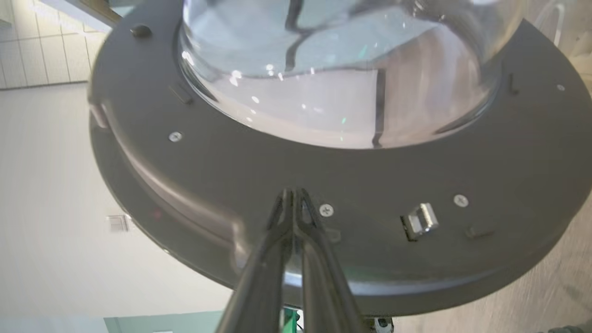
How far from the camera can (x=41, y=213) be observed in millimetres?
1397

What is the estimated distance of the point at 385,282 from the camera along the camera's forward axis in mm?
91
